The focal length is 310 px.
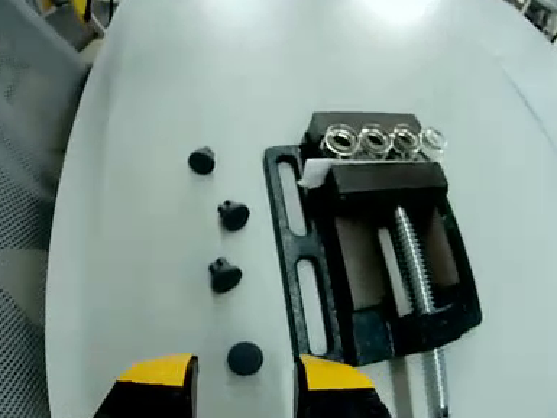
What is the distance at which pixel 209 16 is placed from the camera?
0.999 feet

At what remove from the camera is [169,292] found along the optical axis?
0.165 m

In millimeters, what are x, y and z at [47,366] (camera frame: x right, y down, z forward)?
(-140, 100, 131)

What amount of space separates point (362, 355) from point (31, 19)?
0.374 m

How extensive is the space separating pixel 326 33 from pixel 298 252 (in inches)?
10.28

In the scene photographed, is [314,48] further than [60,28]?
No

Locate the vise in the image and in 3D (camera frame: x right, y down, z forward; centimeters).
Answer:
(376,250), at (5.5, 2.3, 16.2)

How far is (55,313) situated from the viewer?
0.147 metres

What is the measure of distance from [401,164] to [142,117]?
0.638 ft

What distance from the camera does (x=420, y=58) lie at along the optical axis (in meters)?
0.313

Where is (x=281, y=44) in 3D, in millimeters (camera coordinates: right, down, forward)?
(7, -170, 286)

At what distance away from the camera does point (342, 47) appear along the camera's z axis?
0.972 feet

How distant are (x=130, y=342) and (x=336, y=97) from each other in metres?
0.244

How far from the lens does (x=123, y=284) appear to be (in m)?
0.164

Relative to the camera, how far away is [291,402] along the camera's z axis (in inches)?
5.74

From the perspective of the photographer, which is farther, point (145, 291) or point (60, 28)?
point (60, 28)

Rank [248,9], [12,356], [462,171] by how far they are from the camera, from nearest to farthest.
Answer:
[12,356] < [462,171] < [248,9]

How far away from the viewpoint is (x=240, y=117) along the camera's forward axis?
23.1 cm
